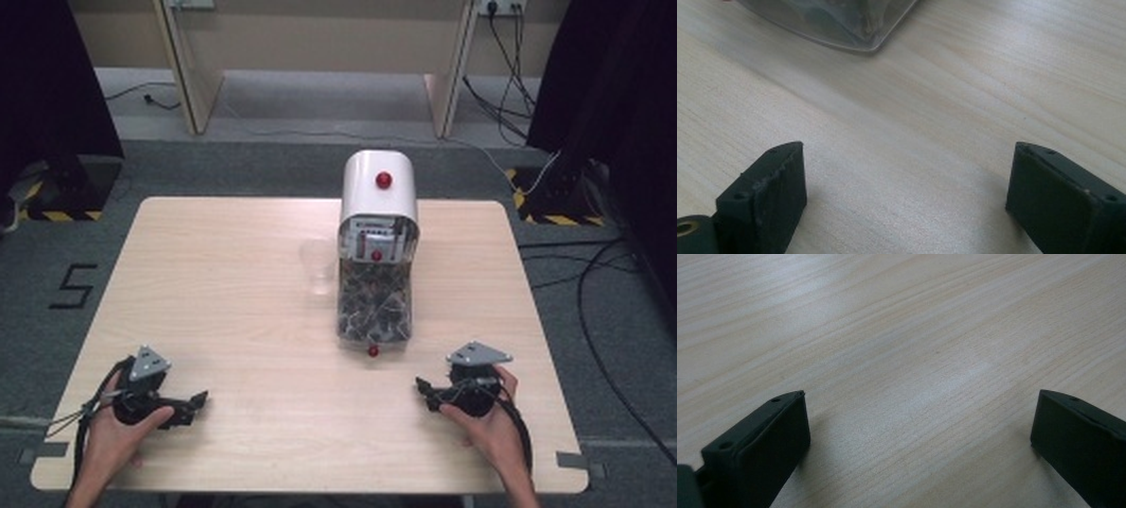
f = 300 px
Prompt: If you stretched a string from the spot at pixel column 765, row 156 straight to the spot at pixel column 860, row 209, how long would it be in cm?
Response: I get 4.0 centimeters.

Prompt: distance from camera to the spot at pixel column 932, row 159 in cm?
Response: It's about 11.4 centimeters away.

Prompt: Could you tell me how far apart the spot at pixel column 932, row 159 and the spot at pixel column 742, row 109 really are in cm?
Response: approx 8.2 centimeters

Prompt: What's the straight distance from the spot at pixel column 1125, row 116 over to the spot at pixel column 888, row 99 in cm?
Response: Straight line: 10.1 centimeters.

Prompt: What distance separates the spot at pixel column 860, row 209 from the camera in cm?
Response: About 10.2 centimeters from the camera.

Prompt: How far away does the spot at pixel column 742, row 109 sit from the point where this was shot in cm?
Response: The camera is 12.1 centimeters from the spot at pixel column 742, row 109.

